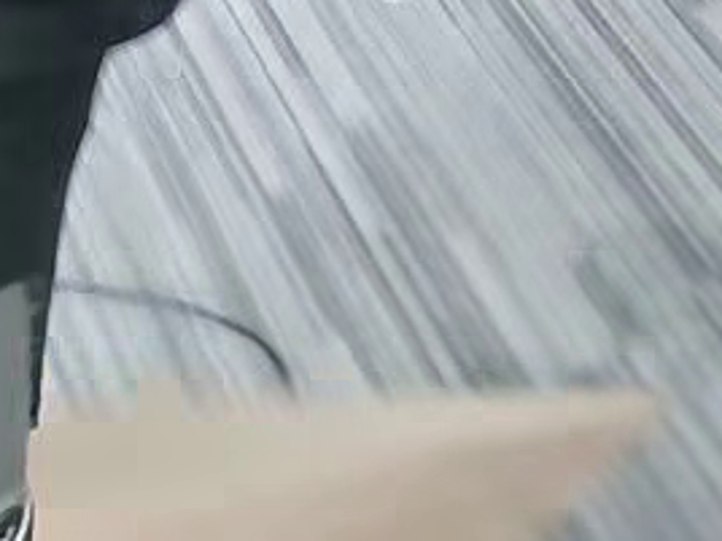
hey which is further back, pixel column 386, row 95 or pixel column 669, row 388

Pixel column 386, row 95.

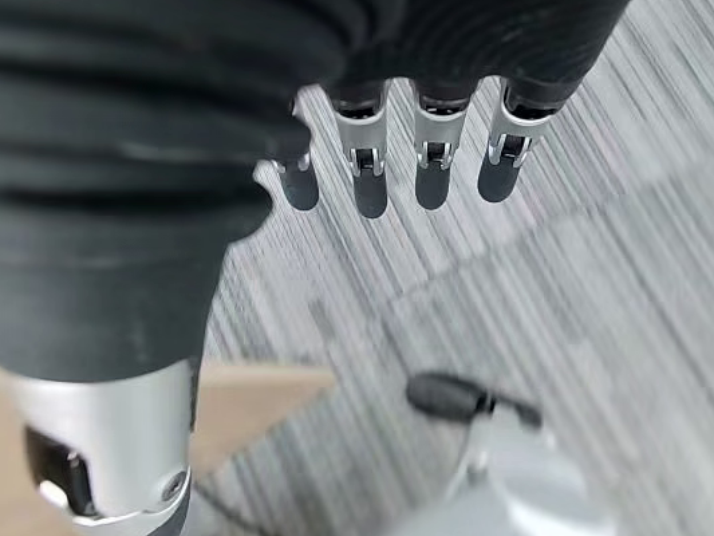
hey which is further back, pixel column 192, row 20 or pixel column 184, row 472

Pixel column 184, row 472.

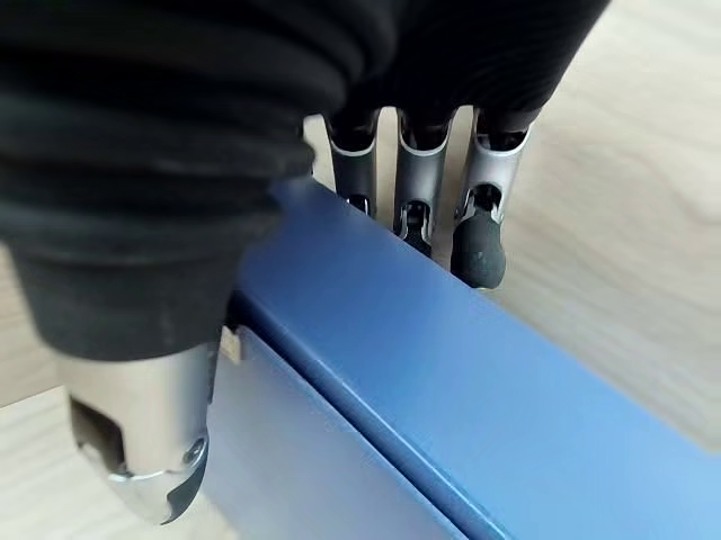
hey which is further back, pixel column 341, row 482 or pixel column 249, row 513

Pixel column 249, row 513.

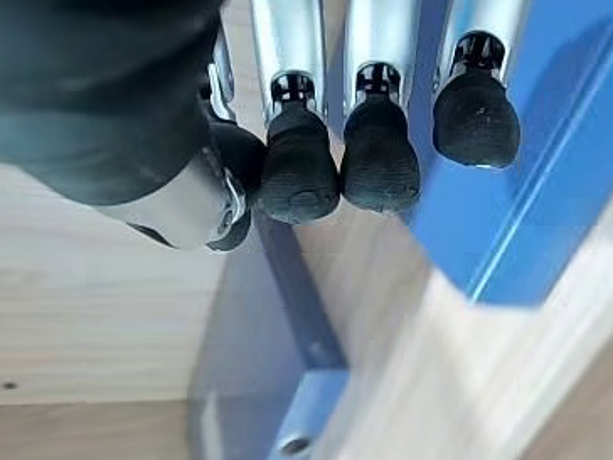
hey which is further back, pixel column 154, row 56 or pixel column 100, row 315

Pixel column 100, row 315.

